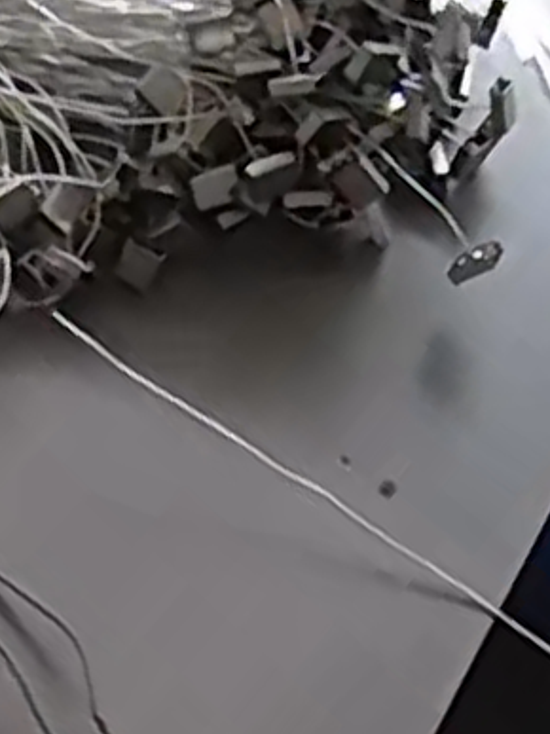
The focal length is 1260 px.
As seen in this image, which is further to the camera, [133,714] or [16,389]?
[16,389]

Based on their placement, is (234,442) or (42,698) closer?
(42,698)

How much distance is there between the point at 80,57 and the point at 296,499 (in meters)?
0.398

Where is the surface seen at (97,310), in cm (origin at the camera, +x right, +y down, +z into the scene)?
(-11.5, -3.8, 82.2)

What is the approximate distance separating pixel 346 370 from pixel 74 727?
1.063 feet

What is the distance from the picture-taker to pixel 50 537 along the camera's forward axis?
70.4 cm

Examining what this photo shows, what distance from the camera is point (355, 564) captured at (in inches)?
27.75

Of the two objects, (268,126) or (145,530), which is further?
(268,126)

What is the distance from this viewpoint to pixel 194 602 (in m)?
0.689

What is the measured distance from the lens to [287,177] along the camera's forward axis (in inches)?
31.80

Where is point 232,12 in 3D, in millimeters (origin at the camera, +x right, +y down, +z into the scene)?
(-30, -245, 849)

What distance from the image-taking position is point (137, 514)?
71.0cm

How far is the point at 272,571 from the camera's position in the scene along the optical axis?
70.2cm

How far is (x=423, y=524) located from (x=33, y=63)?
0.440m

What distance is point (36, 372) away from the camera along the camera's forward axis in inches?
30.29

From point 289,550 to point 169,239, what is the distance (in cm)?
23.3

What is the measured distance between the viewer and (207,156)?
0.820 metres

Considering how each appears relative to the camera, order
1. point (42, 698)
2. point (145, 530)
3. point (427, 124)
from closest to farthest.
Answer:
point (42, 698)
point (145, 530)
point (427, 124)

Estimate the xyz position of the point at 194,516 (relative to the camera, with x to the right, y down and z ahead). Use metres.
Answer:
(-0.044, 0.082, 0.711)

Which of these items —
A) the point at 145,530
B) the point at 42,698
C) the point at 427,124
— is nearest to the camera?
the point at 42,698

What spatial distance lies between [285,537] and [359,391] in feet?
0.608

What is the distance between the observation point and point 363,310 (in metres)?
0.864

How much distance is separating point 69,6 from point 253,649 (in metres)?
0.510
